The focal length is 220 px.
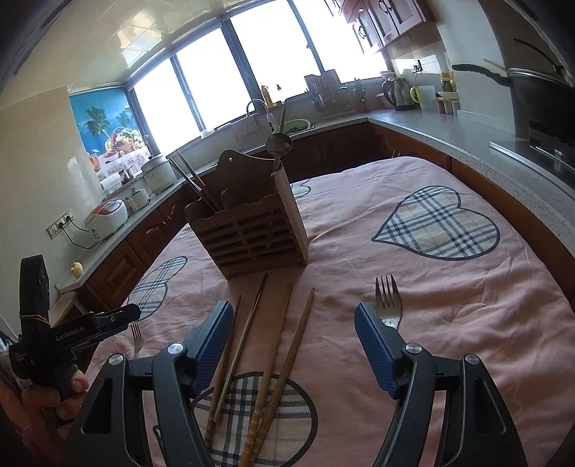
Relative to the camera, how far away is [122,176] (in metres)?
1.503

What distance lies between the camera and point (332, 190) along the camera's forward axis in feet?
1.655

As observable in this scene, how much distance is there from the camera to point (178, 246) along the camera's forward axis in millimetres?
568

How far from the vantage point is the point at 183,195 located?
61.10 inches

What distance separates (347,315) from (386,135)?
3.396ft

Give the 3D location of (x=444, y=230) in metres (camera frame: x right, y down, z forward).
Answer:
(0.219, -0.023, 0.264)

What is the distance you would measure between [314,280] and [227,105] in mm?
2225

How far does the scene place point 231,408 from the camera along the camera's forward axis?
0.575 feet

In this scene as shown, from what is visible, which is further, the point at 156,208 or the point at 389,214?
the point at 156,208

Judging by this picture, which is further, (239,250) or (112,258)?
(112,258)

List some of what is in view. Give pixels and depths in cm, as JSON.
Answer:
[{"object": "metal spoon", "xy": [278, 144], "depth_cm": 26.5}, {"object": "slatted brown wooden utensil holder", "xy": [251, 234], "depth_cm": 30.4}]

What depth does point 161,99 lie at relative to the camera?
1.740 meters

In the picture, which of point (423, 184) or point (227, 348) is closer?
point (227, 348)

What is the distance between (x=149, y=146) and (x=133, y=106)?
58.8cm

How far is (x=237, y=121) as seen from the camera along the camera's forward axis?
1745 mm

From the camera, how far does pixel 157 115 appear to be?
185.1cm

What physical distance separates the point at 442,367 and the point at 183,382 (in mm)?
99

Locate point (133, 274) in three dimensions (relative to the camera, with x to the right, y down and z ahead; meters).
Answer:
(-0.892, 0.157, 1.011)
